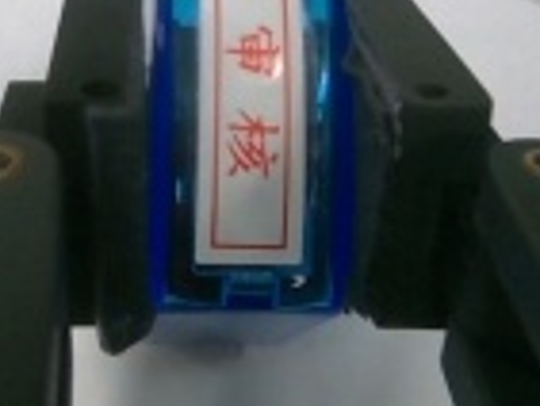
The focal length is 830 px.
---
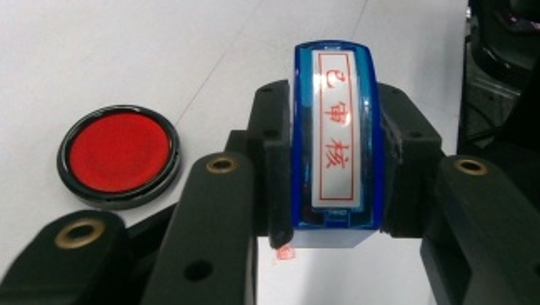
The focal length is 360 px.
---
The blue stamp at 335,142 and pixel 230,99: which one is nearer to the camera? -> blue stamp at 335,142
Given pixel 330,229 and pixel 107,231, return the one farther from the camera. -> pixel 330,229
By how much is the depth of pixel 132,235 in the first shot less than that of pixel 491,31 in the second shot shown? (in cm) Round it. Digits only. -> 64
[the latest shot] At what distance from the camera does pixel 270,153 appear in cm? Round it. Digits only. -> 8
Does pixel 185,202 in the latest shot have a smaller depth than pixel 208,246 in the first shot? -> yes
